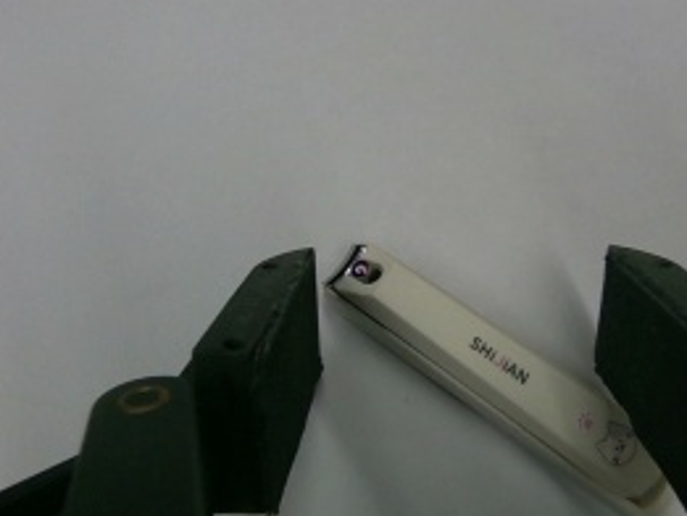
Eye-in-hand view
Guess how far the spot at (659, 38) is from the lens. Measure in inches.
Approx. 5.2 in
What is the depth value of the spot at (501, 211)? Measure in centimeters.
Approx. 11.9 cm
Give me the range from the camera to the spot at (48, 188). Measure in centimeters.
Approx. 13.0 cm
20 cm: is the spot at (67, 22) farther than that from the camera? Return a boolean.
False
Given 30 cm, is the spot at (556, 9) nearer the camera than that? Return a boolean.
True
